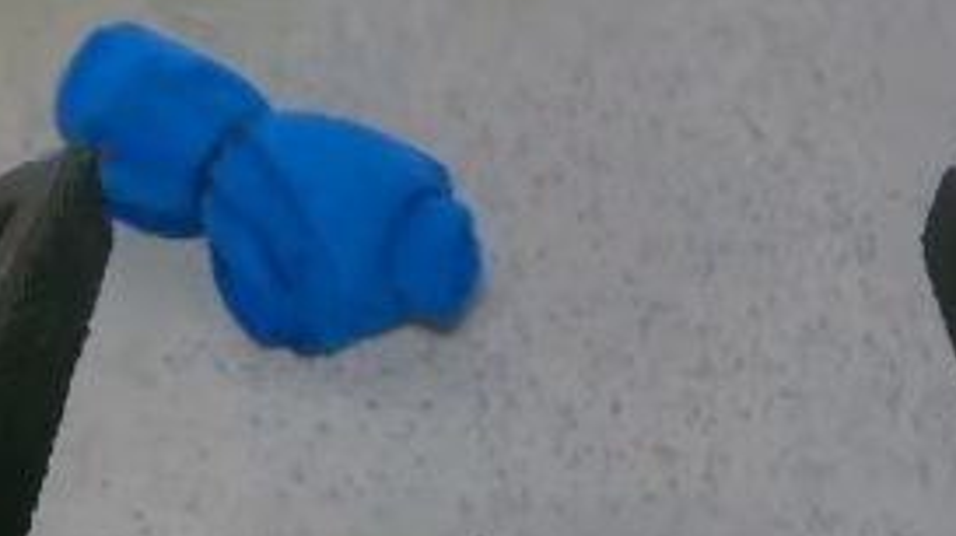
[INFO] the cloth grasp width (cm): 6.7
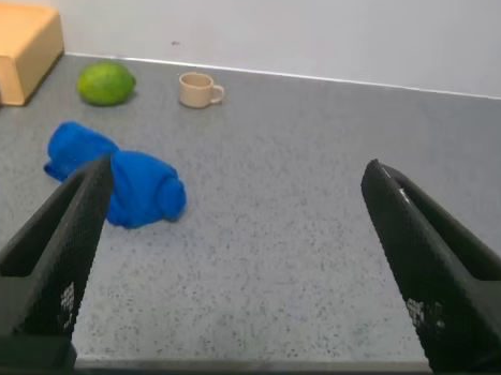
[INFO] the small cup grasp width (cm): 7.0
